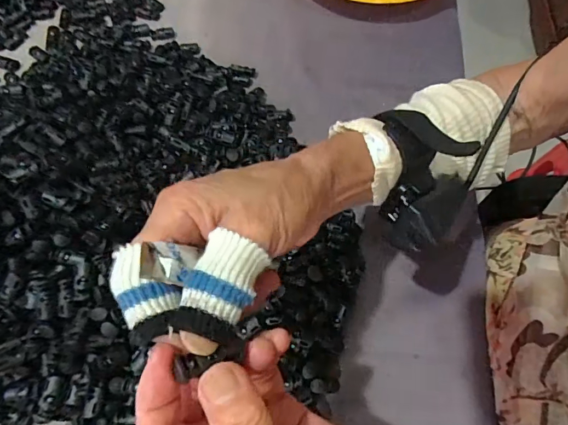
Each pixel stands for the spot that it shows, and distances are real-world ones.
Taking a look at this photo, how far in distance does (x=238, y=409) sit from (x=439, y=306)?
0.805 ft

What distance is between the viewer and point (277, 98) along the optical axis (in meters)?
0.48

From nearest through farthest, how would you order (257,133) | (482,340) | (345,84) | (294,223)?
(294,223) → (482,340) → (257,133) → (345,84)

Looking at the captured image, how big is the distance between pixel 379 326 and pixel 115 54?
38.8cm

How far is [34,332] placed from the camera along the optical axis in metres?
0.34

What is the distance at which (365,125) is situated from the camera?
0.864ft

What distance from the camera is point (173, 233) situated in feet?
0.65

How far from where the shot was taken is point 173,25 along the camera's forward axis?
0.51 metres

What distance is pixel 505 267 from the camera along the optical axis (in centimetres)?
38.4

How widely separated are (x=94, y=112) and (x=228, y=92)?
0.13m

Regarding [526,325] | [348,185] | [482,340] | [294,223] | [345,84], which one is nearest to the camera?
[294,223]

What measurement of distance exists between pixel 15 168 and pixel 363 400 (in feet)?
1.10

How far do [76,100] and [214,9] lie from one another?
0.673 feet

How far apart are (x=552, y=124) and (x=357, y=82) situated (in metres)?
0.23

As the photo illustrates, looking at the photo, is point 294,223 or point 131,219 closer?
point 294,223

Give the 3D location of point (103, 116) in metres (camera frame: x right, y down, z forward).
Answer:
(-0.172, -0.094, 0.424)

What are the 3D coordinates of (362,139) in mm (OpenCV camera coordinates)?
(49, -46, 261)

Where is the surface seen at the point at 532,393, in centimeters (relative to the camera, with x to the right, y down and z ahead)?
(18.0, 12.9, 31.4)

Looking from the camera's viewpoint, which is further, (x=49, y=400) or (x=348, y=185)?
(x=49, y=400)

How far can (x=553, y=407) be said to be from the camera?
30.1cm

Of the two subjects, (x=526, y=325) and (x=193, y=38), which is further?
(x=193, y=38)

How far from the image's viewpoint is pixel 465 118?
0.979 ft

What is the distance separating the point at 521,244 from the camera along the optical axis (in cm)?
38.8
